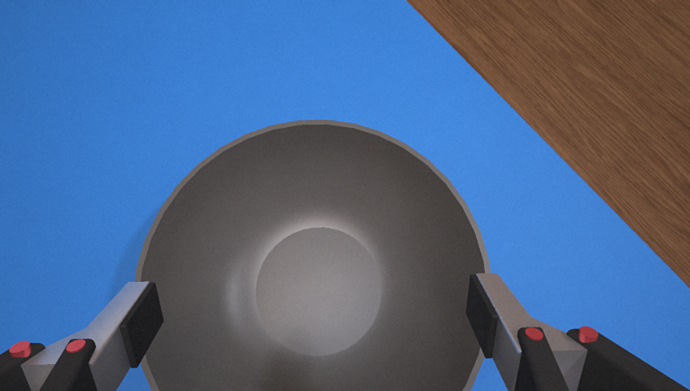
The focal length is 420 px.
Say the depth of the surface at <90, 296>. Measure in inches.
10.1
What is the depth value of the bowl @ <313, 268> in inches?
10.2
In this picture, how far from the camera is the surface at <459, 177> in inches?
11.1
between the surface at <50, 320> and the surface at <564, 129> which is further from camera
surface at <564, 129>
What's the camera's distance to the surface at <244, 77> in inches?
11.9
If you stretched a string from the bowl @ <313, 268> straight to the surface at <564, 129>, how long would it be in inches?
41.7
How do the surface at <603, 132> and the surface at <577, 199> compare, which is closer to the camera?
surface at <577, 199>
